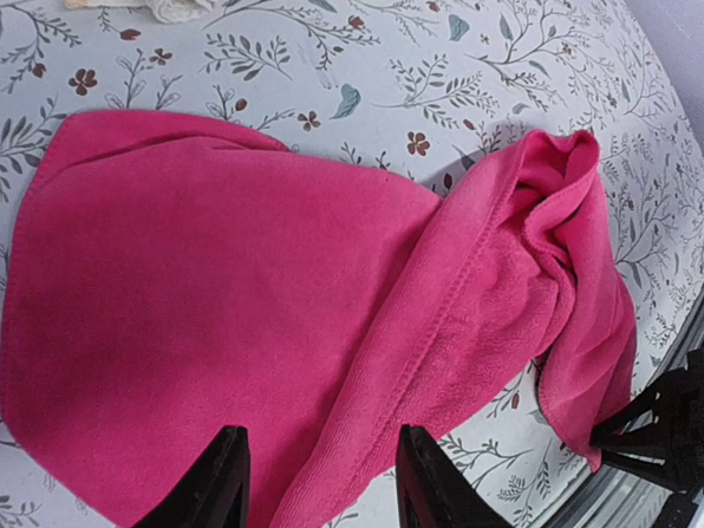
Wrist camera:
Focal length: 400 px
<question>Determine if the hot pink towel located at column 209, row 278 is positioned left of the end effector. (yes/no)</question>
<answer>yes</answer>
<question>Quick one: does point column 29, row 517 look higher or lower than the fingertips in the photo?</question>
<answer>In the photo, point column 29, row 517 appears lower than the fingertips.</answer>
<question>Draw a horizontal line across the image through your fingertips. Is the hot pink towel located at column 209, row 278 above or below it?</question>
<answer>In the image, the hot pink towel located at column 209, row 278 is above the fingertips.</answer>
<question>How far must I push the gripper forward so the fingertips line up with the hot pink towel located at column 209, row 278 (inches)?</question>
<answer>I'd say 3.8 in.</answer>
